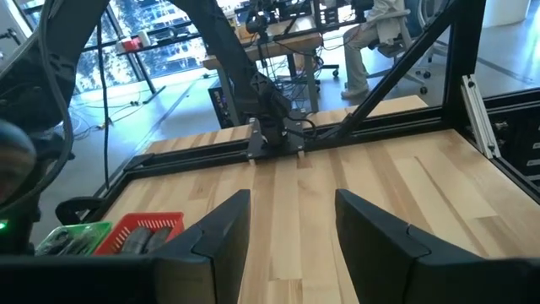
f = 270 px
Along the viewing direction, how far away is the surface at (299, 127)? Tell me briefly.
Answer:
That's 60 centimeters.
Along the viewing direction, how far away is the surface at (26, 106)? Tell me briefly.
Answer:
That's 25 centimeters.
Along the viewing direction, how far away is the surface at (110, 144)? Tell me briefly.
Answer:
That's 312 centimeters.
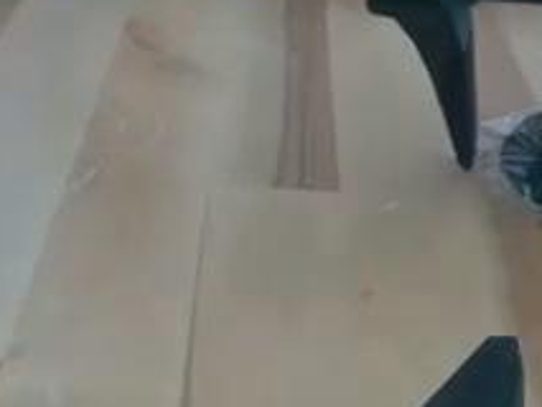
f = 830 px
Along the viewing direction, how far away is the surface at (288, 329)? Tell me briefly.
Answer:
That's 24 centimeters.
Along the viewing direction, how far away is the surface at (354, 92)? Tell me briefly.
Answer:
That's 35 centimeters.
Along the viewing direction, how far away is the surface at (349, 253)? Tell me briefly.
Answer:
That's 27 centimeters.
